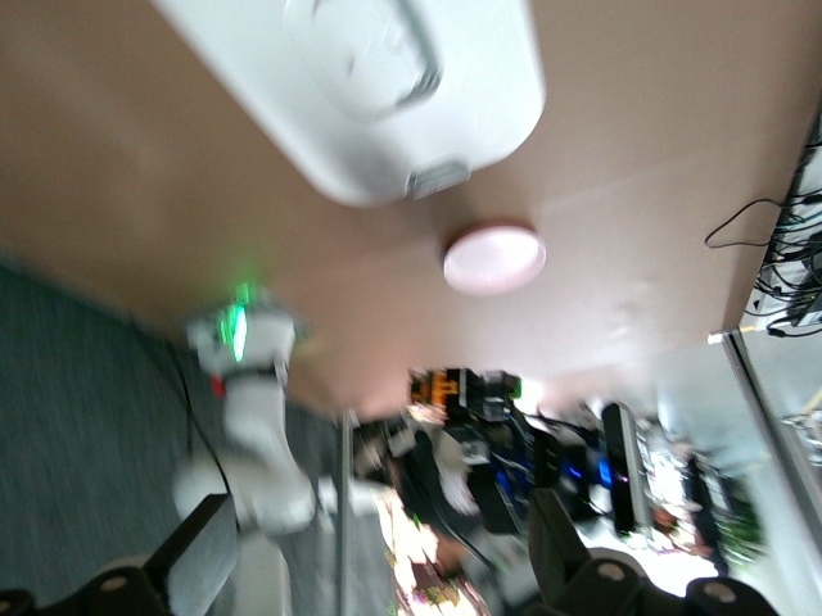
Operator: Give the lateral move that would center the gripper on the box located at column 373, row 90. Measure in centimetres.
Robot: 2.6 to the left
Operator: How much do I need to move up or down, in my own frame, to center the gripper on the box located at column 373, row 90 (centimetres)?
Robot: 22.9 up
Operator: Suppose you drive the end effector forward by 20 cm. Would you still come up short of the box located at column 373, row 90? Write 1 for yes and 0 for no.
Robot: 1
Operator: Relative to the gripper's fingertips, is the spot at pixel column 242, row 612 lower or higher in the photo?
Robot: lower
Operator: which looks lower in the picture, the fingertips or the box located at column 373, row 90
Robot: the fingertips
